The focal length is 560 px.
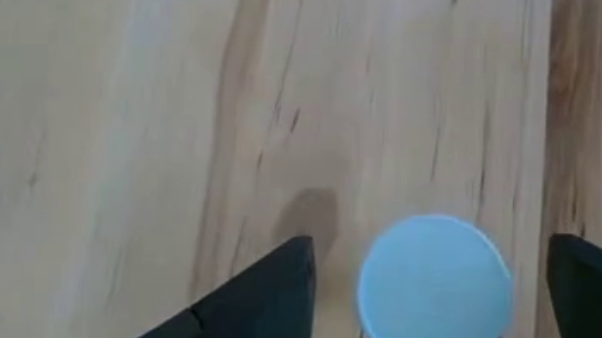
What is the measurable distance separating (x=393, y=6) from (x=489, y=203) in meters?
0.067

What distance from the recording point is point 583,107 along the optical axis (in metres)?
0.152

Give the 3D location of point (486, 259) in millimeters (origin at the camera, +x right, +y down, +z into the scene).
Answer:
(31, 15, 90)

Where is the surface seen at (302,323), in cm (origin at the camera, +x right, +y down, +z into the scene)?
(0.1, 2.6, 9.4)

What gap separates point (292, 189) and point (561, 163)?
0.077 metres

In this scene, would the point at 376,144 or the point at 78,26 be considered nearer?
the point at 376,144

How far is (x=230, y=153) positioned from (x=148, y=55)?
4.1cm

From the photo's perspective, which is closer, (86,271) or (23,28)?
(86,271)

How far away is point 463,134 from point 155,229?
0.091m

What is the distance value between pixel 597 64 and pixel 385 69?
0.064m

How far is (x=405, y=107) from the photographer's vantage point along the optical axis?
0.524ft

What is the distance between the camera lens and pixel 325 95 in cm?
16.4

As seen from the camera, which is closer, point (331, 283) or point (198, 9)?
point (331, 283)

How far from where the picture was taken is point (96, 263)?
163 mm

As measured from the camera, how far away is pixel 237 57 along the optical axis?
6.76 inches

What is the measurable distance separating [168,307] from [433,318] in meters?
0.090

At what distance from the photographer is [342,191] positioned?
15.7 centimetres

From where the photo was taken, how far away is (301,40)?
170 millimetres

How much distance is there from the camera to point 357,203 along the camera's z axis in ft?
0.511

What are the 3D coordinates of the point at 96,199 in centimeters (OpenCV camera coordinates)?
(-5.7, 0.9, 16.8)

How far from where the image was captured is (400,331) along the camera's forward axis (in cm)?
9.0
